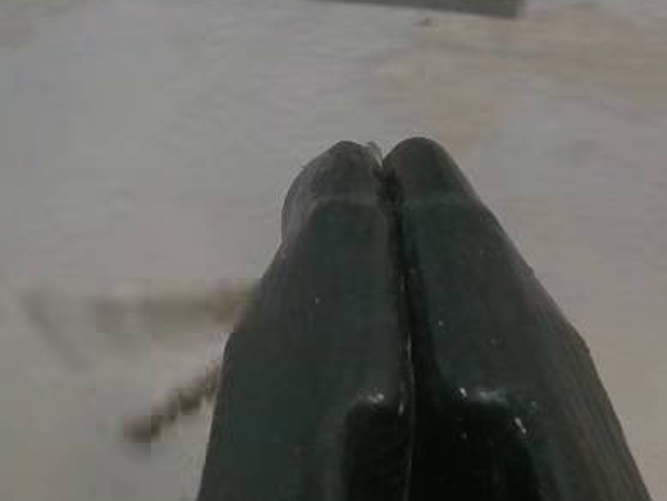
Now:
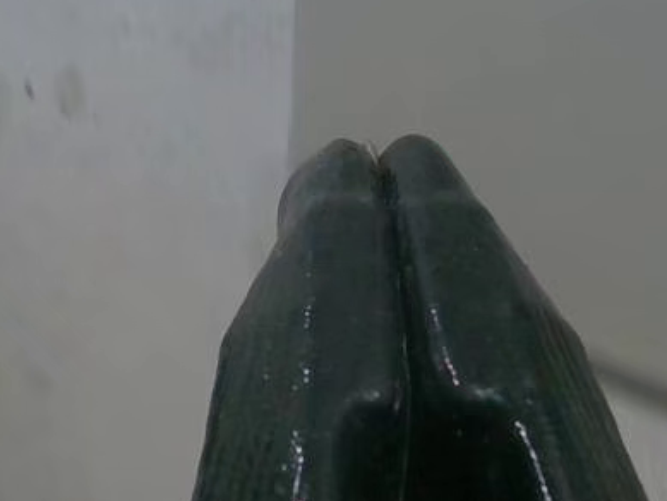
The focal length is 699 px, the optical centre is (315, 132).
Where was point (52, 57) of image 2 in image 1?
out of view
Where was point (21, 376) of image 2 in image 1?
out of view
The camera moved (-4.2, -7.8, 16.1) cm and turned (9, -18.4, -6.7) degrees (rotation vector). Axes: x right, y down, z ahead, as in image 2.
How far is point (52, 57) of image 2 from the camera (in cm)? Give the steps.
Match in image 1: out of view, so can't triangulate
Depth: about 30.9 cm
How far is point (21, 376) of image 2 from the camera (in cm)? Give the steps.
Match in image 1: out of view, so can't triangulate
Depth: about 41.0 cm
